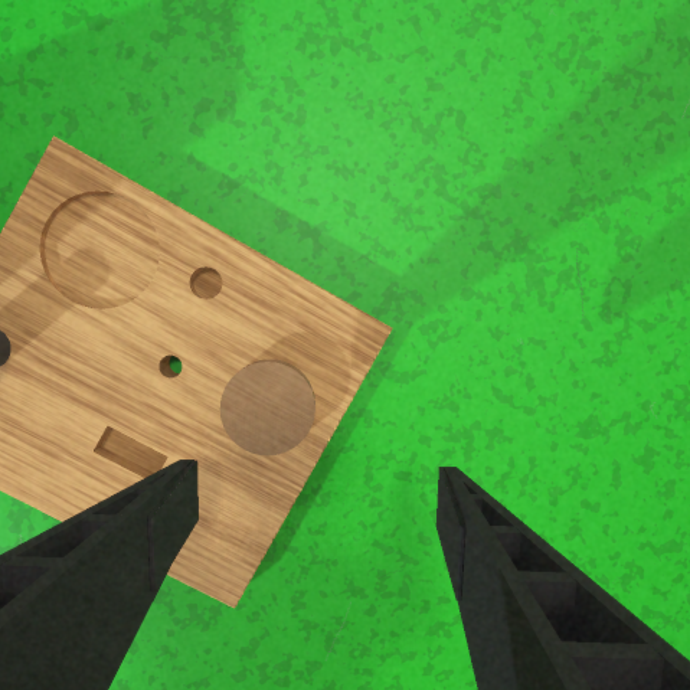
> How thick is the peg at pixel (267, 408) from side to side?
~31 millimeters
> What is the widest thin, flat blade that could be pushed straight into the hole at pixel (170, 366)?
~8 millimeters
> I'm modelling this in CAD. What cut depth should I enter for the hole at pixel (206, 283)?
~7 millimeters
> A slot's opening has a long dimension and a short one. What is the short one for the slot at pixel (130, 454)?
~10 millimeters
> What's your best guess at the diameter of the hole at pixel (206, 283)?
~11 millimeters
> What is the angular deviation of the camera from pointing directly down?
~5°
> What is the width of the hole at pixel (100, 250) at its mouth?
~39 millimeters
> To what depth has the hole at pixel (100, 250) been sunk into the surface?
~4 millimeters
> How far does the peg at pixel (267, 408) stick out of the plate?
~10 millimeters
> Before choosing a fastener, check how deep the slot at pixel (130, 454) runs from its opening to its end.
~8 millimeters
